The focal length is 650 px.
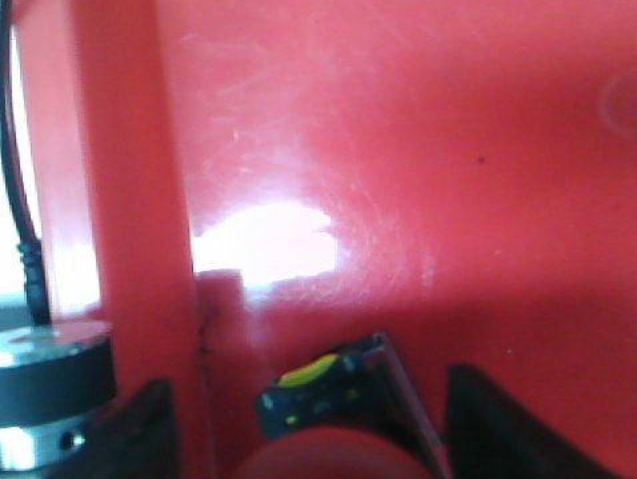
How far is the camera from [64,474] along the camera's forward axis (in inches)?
3.25

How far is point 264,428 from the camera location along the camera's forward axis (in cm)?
12.8

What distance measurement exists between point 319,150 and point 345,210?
0.017 metres

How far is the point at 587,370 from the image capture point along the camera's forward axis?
16.4 cm

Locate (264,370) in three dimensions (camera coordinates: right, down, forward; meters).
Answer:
(-0.014, 0.034, 0.170)

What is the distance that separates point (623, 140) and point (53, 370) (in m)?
0.135

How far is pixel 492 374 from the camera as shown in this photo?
0.166 metres

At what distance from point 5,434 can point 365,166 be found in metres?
0.100

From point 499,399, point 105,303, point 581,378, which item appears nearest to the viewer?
point 499,399

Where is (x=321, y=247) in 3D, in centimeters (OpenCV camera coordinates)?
(0.1, 0.2, 16.8)

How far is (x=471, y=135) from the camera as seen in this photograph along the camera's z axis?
163 millimetres

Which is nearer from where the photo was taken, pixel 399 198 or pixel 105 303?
pixel 105 303

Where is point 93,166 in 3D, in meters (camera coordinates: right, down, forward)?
(-0.049, -0.016, 0.143)

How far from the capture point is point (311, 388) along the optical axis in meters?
0.128

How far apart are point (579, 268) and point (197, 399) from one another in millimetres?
102

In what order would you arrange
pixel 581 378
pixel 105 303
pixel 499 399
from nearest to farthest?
pixel 499 399, pixel 105 303, pixel 581 378

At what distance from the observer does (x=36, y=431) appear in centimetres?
10.5

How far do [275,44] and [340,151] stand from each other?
32 mm

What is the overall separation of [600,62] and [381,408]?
3.87 inches

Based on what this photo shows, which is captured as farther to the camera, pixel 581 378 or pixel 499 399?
pixel 581 378

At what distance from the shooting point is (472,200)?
0.164 m

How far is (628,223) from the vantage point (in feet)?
0.528

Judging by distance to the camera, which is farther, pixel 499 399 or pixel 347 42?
pixel 347 42
